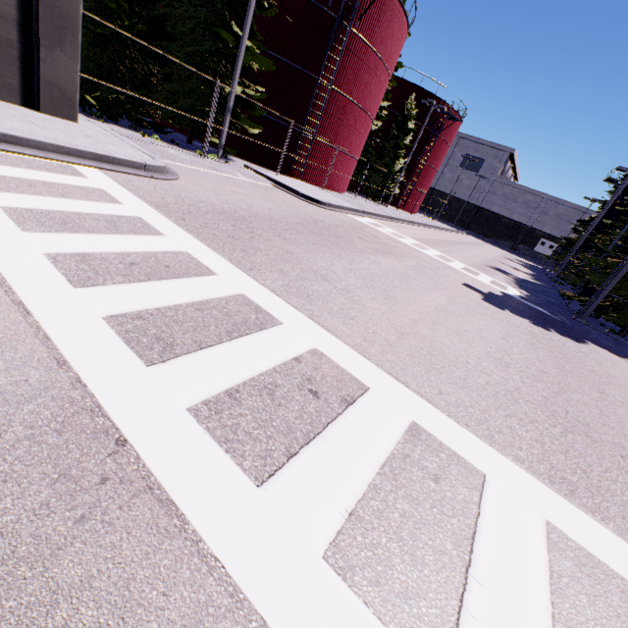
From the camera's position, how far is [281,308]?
15.1ft

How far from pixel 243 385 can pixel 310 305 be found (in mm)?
2337

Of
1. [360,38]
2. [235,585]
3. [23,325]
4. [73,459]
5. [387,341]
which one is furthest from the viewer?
[360,38]

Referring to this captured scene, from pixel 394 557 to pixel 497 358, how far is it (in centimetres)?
510

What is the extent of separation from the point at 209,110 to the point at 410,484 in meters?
16.9

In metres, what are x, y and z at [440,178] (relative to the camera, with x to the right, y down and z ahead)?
(26.45, -28.51, 65.88)

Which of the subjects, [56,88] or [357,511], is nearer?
[357,511]

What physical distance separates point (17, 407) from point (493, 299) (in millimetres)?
12461

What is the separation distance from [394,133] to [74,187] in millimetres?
33887

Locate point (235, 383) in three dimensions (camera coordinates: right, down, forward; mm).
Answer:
(-733, 650, 2951)

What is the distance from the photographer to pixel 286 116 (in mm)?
20297

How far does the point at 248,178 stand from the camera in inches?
587

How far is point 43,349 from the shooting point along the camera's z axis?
2.49 meters

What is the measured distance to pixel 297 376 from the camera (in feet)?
11.1

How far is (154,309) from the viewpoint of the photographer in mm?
3471

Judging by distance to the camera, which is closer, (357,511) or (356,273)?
(357,511)

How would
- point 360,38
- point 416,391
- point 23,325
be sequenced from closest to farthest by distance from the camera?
point 23,325 → point 416,391 → point 360,38

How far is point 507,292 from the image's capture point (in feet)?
45.6

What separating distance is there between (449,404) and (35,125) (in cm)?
1090

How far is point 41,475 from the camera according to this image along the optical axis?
177 cm

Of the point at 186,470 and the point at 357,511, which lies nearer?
the point at 186,470

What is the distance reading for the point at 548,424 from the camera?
453 cm

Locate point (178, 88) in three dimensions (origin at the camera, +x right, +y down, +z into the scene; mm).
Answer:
(-6458, -10702, 14922)
